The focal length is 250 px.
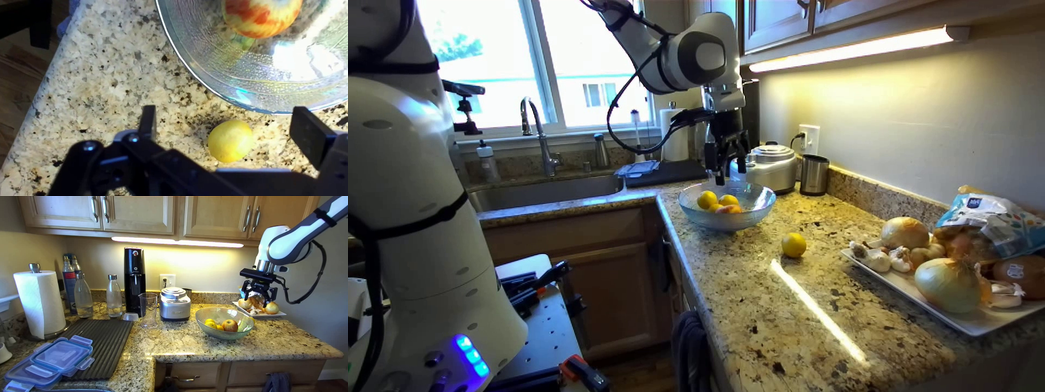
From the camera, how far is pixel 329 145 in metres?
0.122

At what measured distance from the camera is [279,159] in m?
0.435

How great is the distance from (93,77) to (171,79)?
0.359 feet

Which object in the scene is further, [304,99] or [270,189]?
[304,99]

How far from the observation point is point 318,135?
128 mm

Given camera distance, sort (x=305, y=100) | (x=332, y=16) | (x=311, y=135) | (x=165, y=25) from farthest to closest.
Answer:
(x=332, y=16) → (x=305, y=100) → (x=165, y=25) → (x=311, y=135)

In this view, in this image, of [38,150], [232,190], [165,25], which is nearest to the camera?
[232,190]

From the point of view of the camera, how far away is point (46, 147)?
1.289 feet

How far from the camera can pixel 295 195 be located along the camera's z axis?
8.3 cm

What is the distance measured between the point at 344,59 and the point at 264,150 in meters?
0.191

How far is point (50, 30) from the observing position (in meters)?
1.172

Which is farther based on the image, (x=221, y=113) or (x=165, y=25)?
(x=221, y=113)

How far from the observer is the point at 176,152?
0.097 m

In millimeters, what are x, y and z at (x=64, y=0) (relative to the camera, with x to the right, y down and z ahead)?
(-504, -448, 1150)

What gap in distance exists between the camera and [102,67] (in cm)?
34.1

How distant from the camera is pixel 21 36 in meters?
1.229

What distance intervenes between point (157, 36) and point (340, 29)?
245 millimetres

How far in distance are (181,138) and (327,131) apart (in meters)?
0.289

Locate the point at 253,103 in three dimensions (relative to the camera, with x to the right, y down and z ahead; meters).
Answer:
(0.088, 0.006, 0.272)

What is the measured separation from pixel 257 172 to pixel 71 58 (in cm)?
30.2

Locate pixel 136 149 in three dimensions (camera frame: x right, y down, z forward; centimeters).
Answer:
(-1.6, 2.2, 10.7)

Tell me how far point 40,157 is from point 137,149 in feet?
1.181

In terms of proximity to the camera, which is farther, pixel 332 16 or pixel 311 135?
pixel 332 16
